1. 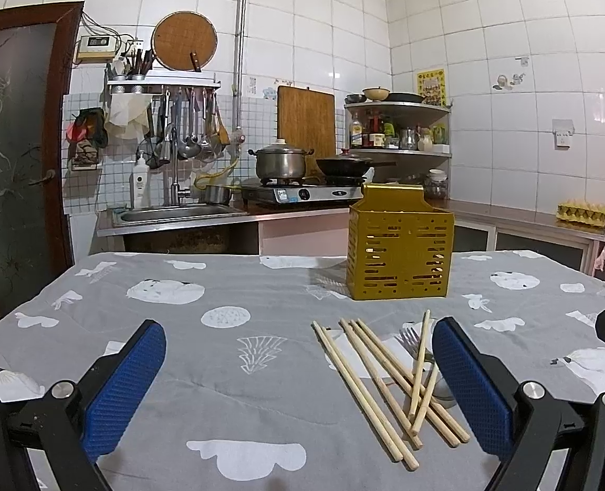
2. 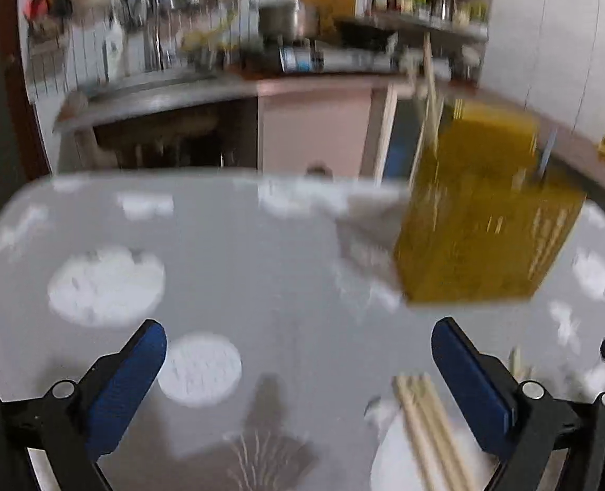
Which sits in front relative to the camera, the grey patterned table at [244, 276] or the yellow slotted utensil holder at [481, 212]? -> the yellow slotted utensil holder
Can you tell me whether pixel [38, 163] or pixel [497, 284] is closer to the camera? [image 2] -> pixel [497, 284]
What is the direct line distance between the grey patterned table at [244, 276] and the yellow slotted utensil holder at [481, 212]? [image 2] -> ~20 centimetres
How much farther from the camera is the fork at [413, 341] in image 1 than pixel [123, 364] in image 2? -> 26 centimetres
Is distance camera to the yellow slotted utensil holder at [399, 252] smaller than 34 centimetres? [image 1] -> nope
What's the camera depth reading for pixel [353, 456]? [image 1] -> ~19 centimetres
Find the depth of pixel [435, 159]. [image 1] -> ~214 centimetres
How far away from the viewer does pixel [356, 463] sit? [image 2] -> ~17 centimetres
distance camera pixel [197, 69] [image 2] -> ~108 centimetres
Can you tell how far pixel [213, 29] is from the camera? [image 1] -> ~146 centimetres
